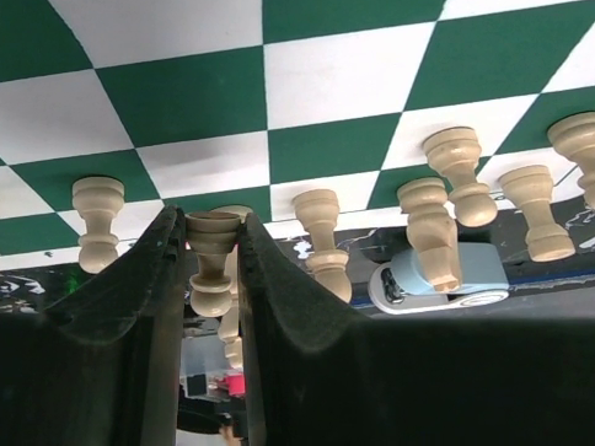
I need the distance from the fingertips to the board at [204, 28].
(A) 3.5 cm
(B) 1.2 cm
(C) 6.1 cm
(D) 2.0 cm
Answer: C
